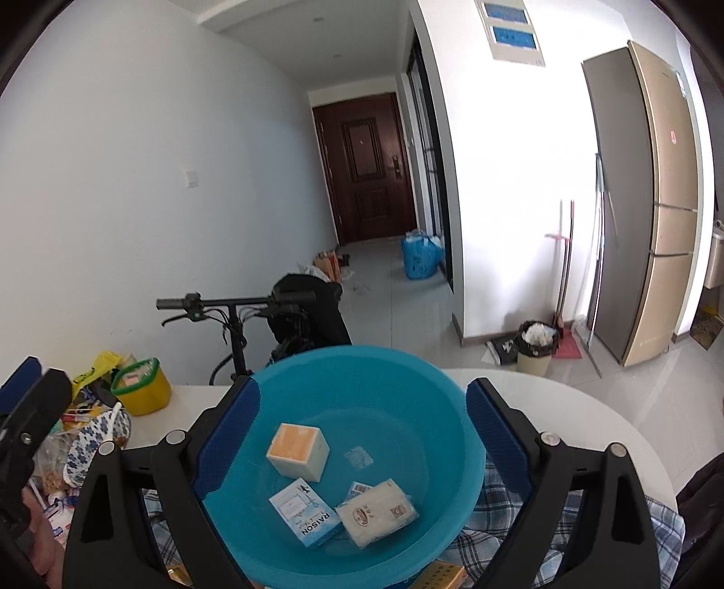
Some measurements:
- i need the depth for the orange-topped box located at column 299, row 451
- approx. 306 mm
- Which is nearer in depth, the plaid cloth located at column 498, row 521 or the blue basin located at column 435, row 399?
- the plaid cloth
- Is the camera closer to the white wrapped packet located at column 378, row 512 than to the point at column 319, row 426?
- yep
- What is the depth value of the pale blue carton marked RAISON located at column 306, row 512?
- approx. 256 mm
